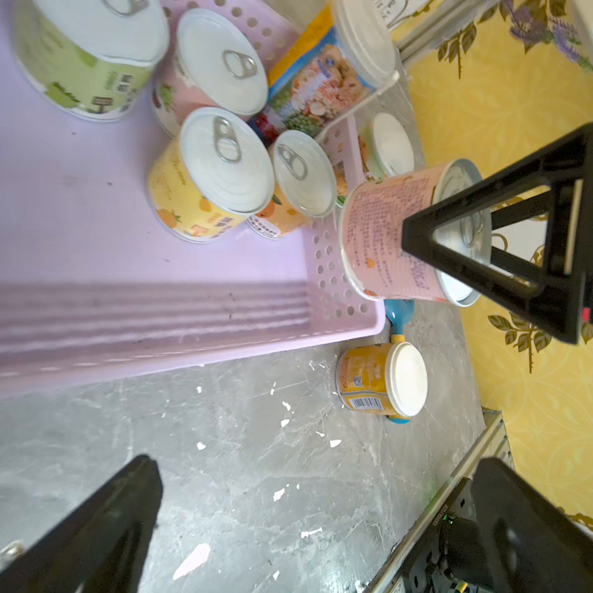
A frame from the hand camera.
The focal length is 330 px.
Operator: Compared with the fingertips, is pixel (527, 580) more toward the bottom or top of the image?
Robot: Bottom.
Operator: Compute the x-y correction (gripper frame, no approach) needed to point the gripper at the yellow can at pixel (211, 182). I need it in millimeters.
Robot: 66 mm to the left / 47 mm up.
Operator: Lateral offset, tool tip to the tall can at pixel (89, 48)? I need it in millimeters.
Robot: 124 mm to the left.
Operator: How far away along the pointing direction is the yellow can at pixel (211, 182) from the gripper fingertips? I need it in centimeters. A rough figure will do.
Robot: Approx. 17 cm.
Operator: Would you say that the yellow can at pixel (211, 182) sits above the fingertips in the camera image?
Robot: Yes.
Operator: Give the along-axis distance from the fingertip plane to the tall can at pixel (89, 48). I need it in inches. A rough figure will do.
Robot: Approx. 6 in.
